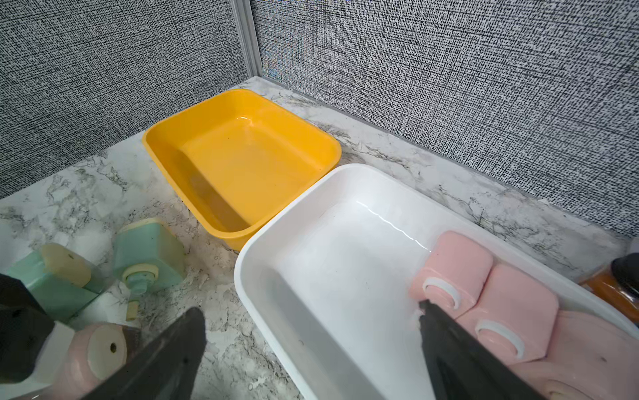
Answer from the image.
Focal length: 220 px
The white box at x=263, y=249: how far in front of the fingers, along the direction the hand points? (Unit: centimeters) Digits only.
Answer: 17.3
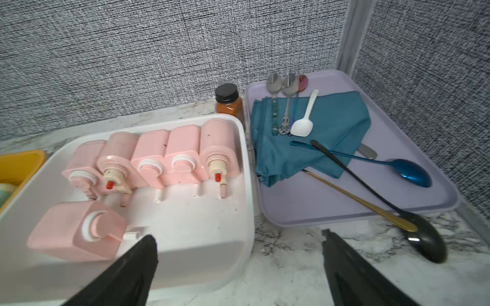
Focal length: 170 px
The lilac tray at x=344, y=211: how far in front of the fingers, along the direction the hand points? (Unit: centimeters) Digits only.
Answer: 12.1
